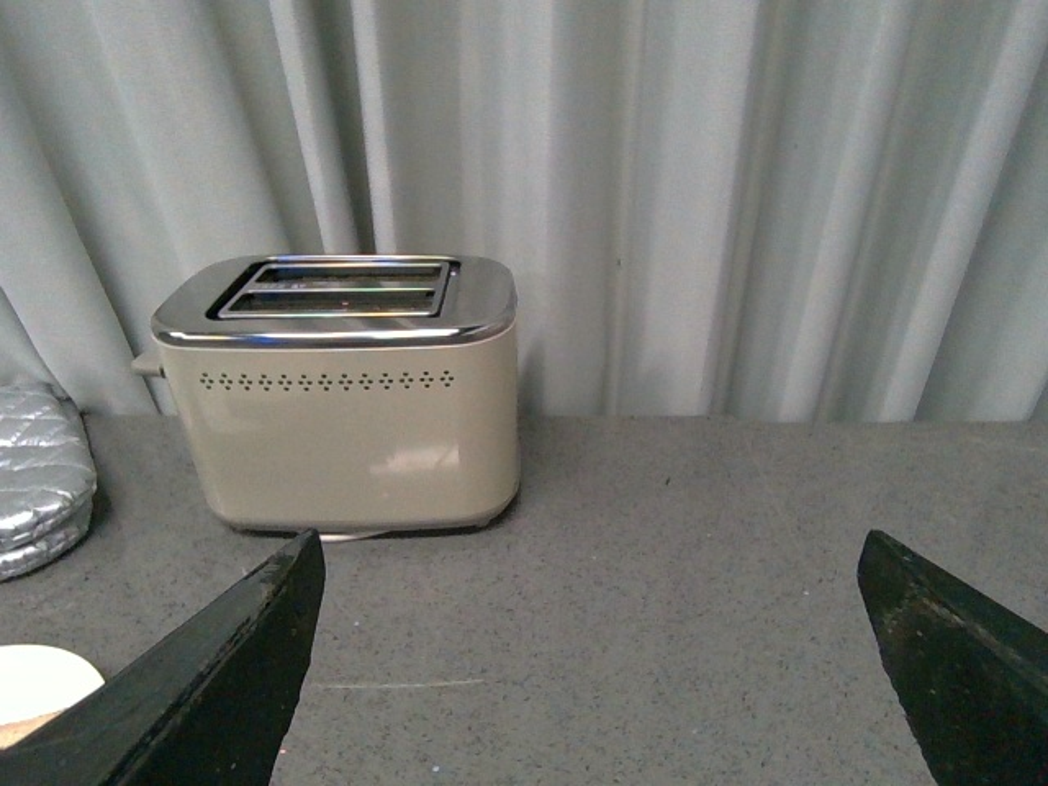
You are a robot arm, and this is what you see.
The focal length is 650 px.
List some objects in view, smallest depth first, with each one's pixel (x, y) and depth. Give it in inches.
white round plate: [35, 680]; 15.7 in
beige toaster: [326, 393]; 17.2 in
silver quilted oven mitt: [48, 475]; 20.4 in
white curtain: [780, 210]; 23.7 in

